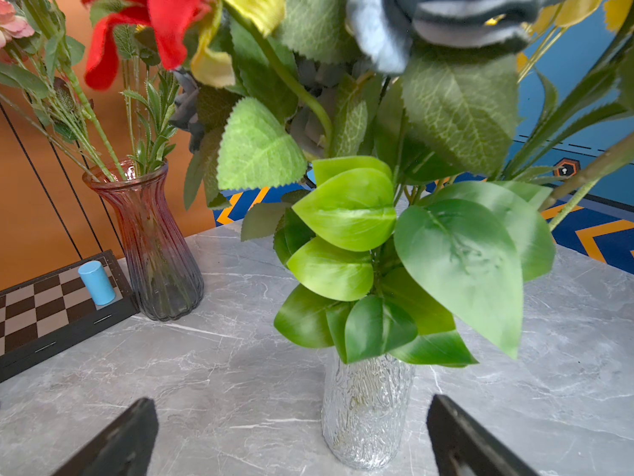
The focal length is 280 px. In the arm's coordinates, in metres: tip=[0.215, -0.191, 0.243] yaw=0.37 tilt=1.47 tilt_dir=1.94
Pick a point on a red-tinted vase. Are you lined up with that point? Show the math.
Red-tinted vase: at (155, 246)
Where the gripper would land, going straight down: below the image
Error right in the image ≈ -0.190 m
Error up in the image ≈ 0.281 m
Image right, in the arm's axes = (cos(yaw), sin(yaw)) = (cos(0.37), sin(0.37)) = (0.932, 0.362)
Image up, in the arm's axes = (-sin(yaw), cos(yaw)) = (-0.362, 0.932)
Move = error right × image right + error up × image up = -0.190 × (0.932, 0.362) + 0.281 × (-0.362, 0.932) = (-0.279, 0.193) m
Target = tip + move = (0.215, -0.191) + (-0.279, 0.193) = (-0.064, 0.002) m
Distance to move = √((-0.279)² + 0.193²) = 0.339 m
Lined up (within 0.02 m)? 0.339 ≥ 0.02, so no
